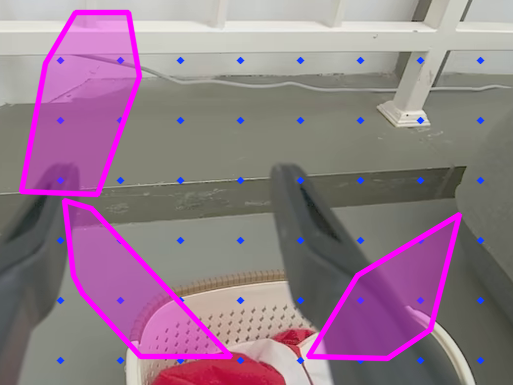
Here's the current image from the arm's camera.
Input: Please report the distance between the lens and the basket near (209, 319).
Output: It's 519 mm away.
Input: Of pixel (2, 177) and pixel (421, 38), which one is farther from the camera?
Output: Pixel (421, 38) is further away.
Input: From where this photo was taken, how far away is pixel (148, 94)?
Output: 888 mm from the camera.
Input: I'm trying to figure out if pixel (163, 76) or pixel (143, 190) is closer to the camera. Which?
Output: That's pixel (143, 190).
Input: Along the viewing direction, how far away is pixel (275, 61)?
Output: Looks like 1034 mm.
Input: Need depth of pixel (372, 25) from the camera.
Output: Approximately 809 mm.
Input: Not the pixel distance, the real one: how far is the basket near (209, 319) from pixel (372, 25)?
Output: Looks like 554 mm.
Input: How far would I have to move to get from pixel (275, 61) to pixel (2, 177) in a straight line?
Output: About 625 mm apart.
